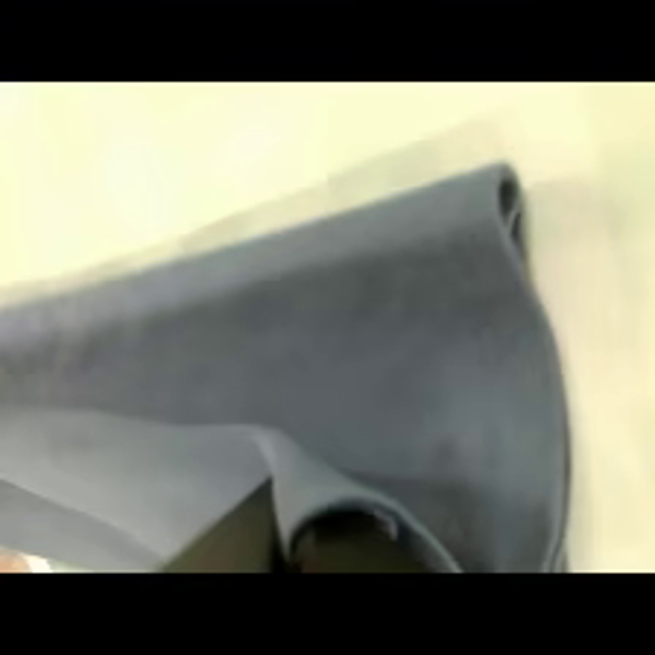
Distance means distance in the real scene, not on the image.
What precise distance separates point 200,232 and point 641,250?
15.7 cm

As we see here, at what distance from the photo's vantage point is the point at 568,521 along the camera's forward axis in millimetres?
193

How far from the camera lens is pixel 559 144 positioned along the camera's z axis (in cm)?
16.4

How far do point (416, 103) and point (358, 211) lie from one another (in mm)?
35

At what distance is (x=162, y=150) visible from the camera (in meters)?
0.261

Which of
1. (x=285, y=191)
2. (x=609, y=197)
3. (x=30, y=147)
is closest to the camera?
(x=609, y=197)

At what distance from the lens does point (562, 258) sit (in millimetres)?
172

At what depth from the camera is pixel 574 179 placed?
164 mm

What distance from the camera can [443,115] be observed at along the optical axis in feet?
0.597

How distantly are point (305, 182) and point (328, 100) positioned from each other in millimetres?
27

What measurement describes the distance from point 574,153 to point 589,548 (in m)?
0.109

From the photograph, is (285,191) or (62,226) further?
(62,226)

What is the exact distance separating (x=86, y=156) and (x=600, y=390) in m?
0.230

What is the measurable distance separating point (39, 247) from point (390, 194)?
215 millimetres

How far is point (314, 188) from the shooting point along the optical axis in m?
0.218

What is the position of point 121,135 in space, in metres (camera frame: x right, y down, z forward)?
(-0.067, -0.094, 0.275)

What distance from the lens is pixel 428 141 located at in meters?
0.187

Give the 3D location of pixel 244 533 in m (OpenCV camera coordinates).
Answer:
(-0.009, 0.038, 0.148)

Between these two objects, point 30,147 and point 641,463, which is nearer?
point 641,463

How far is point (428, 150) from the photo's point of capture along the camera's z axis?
18.8 centimetres

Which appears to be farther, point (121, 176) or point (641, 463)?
point (121, 176)

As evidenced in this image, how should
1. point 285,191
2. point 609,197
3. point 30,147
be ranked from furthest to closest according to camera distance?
point 30,147, point 285,191, point 609,197

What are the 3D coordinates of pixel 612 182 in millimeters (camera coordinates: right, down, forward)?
(78, -43, 159)
